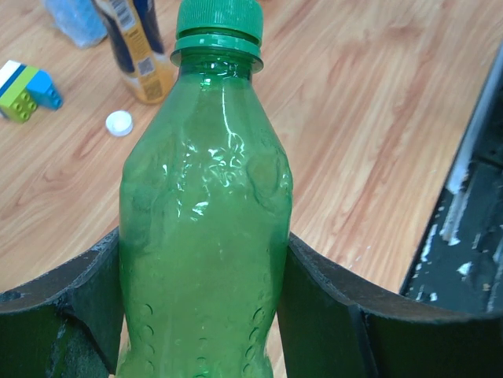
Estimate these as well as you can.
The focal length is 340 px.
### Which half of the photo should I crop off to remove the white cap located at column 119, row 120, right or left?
left

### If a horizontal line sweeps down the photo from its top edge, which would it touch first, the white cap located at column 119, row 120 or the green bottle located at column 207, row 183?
the white cap

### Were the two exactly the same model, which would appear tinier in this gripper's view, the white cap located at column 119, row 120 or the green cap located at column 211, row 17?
the white cap

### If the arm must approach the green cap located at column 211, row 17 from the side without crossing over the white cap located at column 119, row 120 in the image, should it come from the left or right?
right

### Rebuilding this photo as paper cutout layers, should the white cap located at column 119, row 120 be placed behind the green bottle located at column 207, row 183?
yes

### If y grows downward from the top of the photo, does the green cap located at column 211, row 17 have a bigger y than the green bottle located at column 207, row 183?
no

